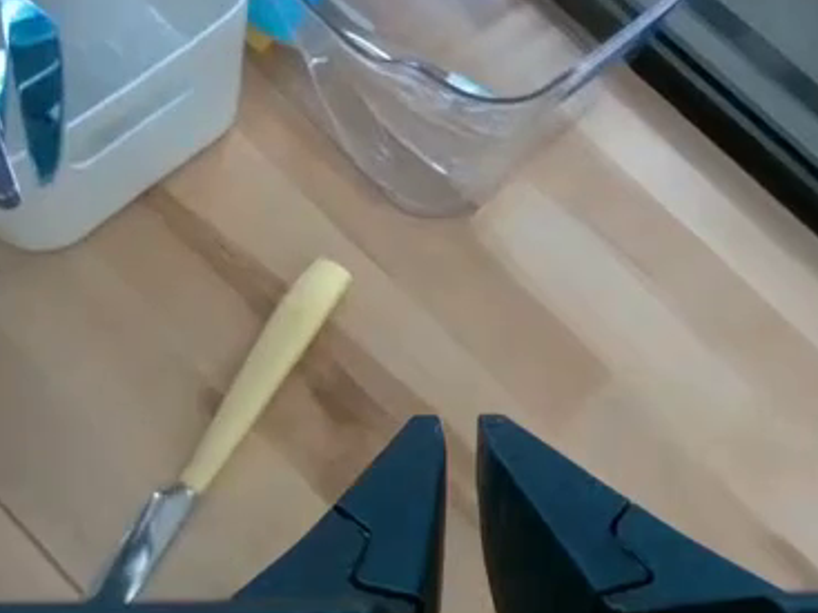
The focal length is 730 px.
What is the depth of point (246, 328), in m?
0.31
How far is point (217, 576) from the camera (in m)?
0.27
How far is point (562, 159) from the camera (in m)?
0.36
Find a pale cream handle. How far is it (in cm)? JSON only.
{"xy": [302, 313], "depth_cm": 30.3}
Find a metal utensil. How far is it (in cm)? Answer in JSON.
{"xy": [30, 25], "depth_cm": 23.9}
